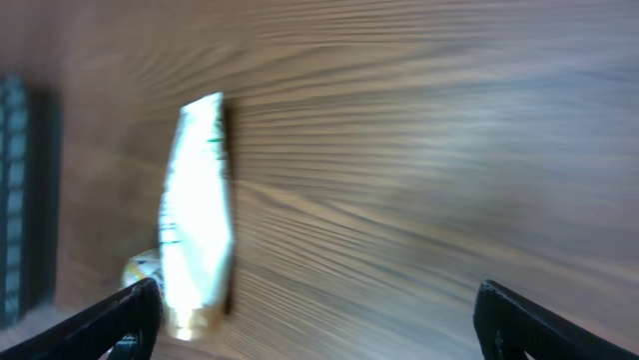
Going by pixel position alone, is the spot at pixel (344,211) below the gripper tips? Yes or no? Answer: No.
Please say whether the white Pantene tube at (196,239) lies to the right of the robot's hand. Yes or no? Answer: no
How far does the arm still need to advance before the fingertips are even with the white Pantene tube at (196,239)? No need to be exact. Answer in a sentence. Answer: Looking down the gripper's axis, the fingertips are behind the white Pantene tube at (196,239) by 16cm.
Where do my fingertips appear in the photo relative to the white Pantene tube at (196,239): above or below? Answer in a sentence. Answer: The fingertips appear below the white Pantene tube at (196,239) in the photo.
